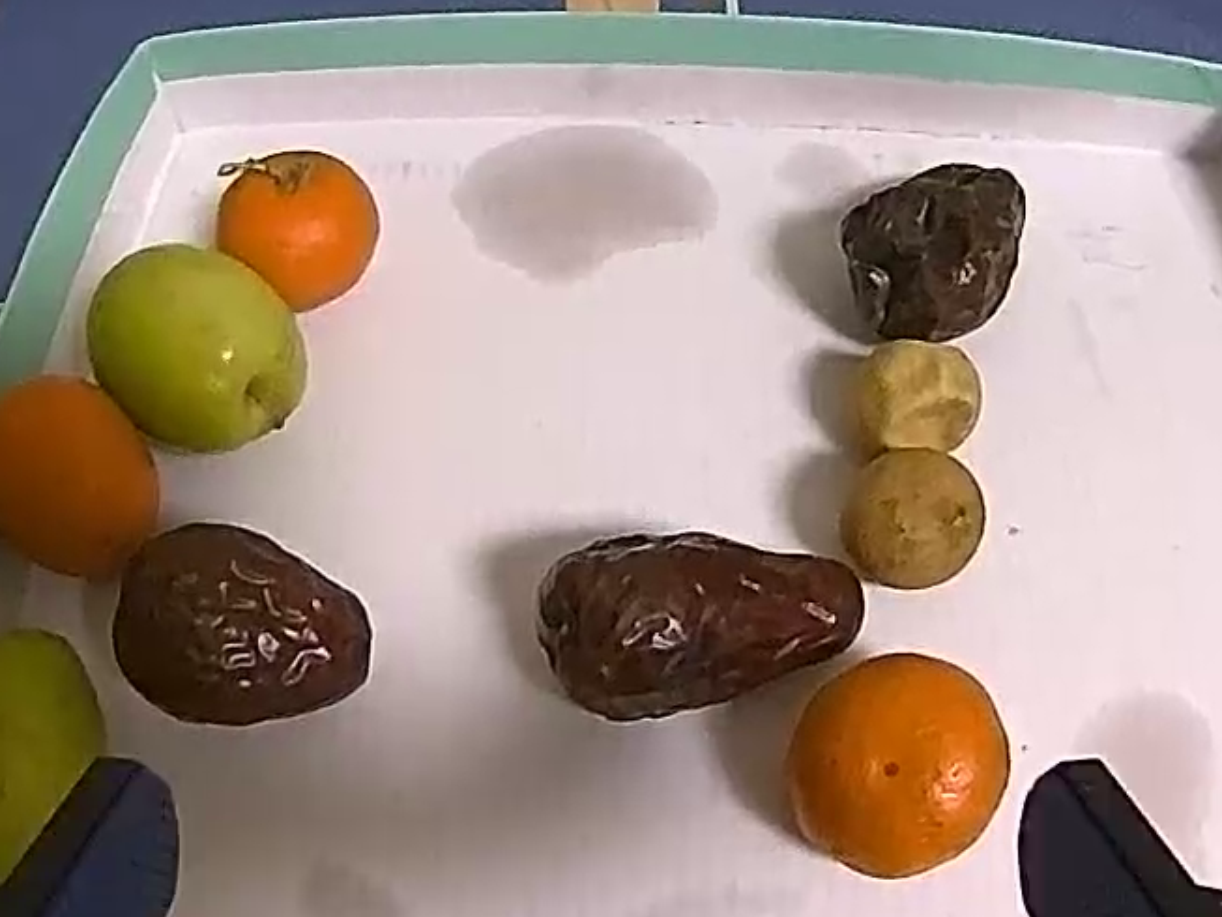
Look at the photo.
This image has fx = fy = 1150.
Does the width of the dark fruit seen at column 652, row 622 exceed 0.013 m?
yes
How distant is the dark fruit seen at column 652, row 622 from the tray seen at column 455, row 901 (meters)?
0.059 m
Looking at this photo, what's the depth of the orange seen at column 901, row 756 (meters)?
0.164 m
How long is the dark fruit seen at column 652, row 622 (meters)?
0.054 m
